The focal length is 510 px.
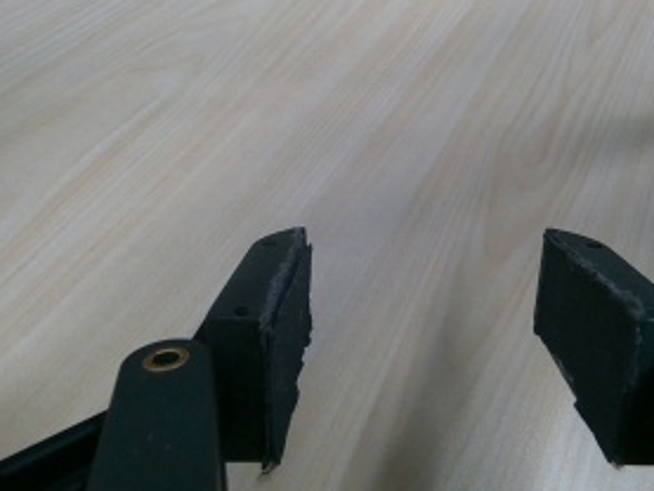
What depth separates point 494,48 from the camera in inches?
9.71

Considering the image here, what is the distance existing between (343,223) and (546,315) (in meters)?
0.097

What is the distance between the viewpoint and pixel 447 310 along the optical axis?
16.4 cm

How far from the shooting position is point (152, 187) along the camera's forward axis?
0.201 m

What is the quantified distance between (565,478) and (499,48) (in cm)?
19.9

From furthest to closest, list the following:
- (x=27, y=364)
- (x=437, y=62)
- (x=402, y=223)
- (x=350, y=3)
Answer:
(x=350, y=3), (x=437, y=62), (x=402, y=223), (x=27, y=364)

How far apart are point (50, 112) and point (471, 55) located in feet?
0.628

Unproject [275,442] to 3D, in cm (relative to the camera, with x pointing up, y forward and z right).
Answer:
(-2.9, 7.8, -0.7)

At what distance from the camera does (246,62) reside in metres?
0.246

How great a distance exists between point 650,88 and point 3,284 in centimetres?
27.5

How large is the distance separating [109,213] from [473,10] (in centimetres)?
20.8

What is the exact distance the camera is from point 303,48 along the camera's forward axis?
250 mm

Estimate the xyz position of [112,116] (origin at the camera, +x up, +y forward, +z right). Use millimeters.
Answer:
(55, 226, -90)

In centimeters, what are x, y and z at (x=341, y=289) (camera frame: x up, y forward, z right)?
(-1.4, 17.1, 0.5)

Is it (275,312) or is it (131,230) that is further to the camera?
(131,230)

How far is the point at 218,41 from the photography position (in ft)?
0.842

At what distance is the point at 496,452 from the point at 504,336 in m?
0.036

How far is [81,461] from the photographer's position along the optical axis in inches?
2.64

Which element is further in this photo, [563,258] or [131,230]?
[131,230]

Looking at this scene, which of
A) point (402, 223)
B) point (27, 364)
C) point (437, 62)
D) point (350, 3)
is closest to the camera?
point (27, 364)

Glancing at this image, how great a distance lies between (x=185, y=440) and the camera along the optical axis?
0.056 meters

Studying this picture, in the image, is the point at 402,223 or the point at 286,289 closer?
the point at 286,289

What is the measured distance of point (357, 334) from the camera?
16.1cm
